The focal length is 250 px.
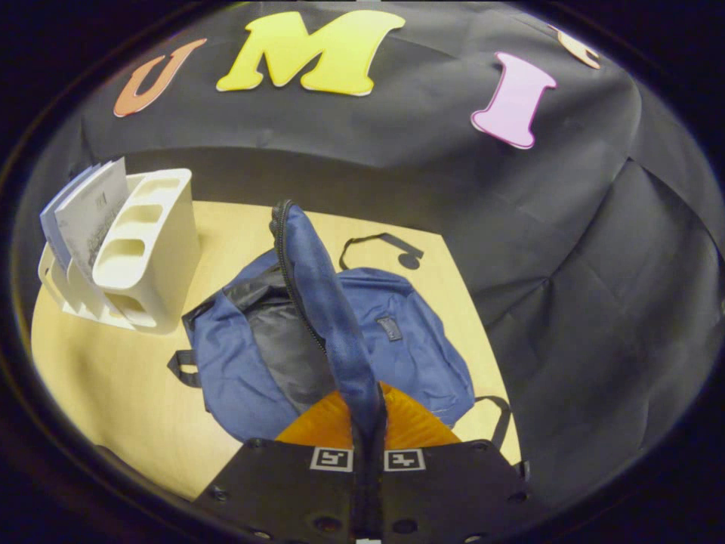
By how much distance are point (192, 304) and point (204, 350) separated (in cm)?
12.9

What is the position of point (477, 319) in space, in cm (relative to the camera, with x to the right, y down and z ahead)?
(26.1, 11.7, 51.0)

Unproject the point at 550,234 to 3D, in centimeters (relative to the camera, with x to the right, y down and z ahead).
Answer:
(57.8, -15.0, 60.3)

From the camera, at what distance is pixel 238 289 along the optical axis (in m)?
0.346

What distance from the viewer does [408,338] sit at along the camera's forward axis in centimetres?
37.2

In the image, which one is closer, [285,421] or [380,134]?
[285,421]

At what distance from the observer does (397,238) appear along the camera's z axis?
2.050ft

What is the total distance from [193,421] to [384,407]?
12.52 inches

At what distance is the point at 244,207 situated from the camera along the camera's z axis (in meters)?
0.589

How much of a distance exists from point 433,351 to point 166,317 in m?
0.424

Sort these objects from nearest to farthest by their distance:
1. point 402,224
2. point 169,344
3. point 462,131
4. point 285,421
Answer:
point 285,421 < point 169,344 < point 462,131 < point 402,224

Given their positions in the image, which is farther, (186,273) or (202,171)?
(202,171)

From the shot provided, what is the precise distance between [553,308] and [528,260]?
22.4 cm

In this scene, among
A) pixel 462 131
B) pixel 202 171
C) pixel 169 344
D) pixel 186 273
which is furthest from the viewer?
pixel 202 171

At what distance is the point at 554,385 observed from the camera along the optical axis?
1.941 ft

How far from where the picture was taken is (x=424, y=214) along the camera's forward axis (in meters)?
0.643

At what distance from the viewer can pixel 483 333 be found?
1.582 ft

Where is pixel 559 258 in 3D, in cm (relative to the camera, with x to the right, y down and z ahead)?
(65.7, -7.5, 64.2)

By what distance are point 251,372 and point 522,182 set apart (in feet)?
2.427

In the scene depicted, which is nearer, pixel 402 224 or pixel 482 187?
pixel 482 187

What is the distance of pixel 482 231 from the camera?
0.653 metres

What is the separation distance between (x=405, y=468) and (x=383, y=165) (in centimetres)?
57.1

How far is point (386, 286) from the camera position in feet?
1.416
